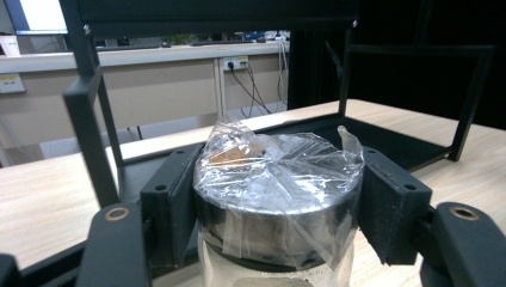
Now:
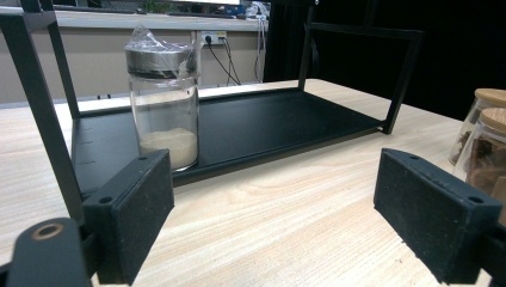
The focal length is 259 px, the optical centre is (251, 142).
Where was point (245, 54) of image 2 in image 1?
[267, 76]
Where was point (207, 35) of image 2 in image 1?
[229, 61]
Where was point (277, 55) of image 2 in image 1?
[300, 75]
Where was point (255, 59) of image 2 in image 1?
[278, 79]
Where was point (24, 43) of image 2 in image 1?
[87, 119]
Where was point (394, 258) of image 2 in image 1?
out of view
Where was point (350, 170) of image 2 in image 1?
hidden
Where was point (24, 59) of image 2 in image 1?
[87, 136]
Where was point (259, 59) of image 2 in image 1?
[282, 79]
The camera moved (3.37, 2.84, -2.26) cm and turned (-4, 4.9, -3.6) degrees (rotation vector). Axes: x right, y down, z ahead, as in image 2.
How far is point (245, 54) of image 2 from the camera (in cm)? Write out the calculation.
In image 1: (267, 76)
Lens distortion: small
Corrected for the turn = (267, 76) rotated by (4, -4.9, 3.6) degrees = (250, 57)
Parallax in x = 250 − 245 = 5 px, too small to triangulate
Depth ≈ 182.4 cm
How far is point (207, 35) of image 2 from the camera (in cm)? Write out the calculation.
In image 1: (229, 61)
Lens distortion: small
Corrected for the turn = (229, 61) rotated by (4, -4.9, 3.6) degrees = (212, 38)
Parallax in x = 212 − 207 = 5 px, too small to triangulate
Depth ≈ 161.7 cm
